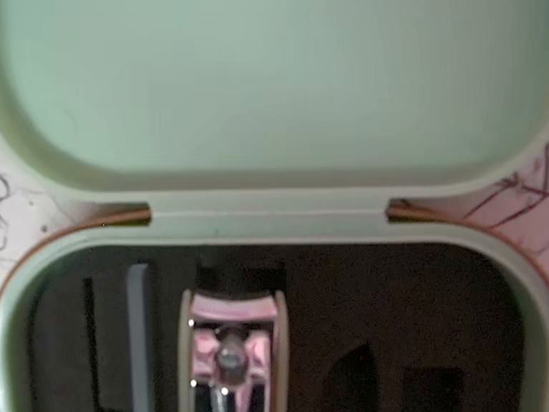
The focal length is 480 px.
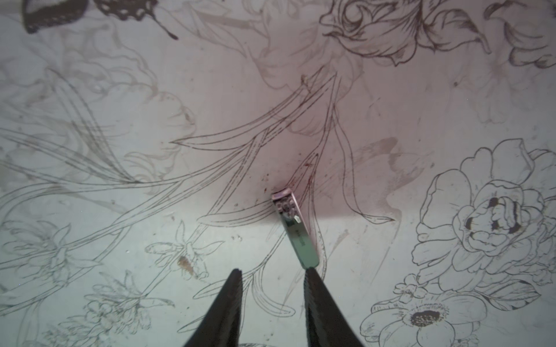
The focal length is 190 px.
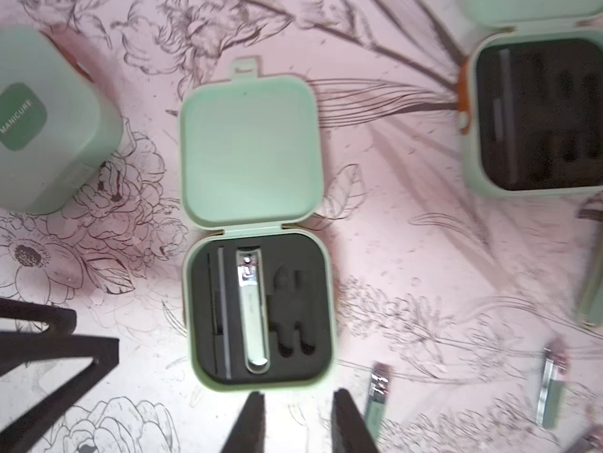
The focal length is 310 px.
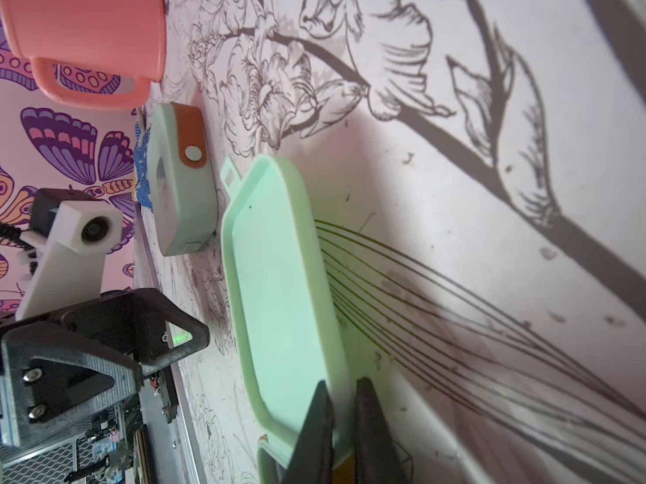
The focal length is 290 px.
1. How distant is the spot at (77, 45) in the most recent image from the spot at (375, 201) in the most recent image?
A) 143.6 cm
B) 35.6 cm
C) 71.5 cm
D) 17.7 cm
B)
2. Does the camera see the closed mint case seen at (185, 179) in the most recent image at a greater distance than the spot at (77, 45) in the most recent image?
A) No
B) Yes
A)
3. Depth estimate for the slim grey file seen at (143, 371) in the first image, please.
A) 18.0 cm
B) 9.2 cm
B)
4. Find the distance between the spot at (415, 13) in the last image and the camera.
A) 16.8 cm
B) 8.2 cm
B)
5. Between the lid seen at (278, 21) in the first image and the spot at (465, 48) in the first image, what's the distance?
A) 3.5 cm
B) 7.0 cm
A)
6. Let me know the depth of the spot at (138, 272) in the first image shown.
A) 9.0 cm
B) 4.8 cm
A)
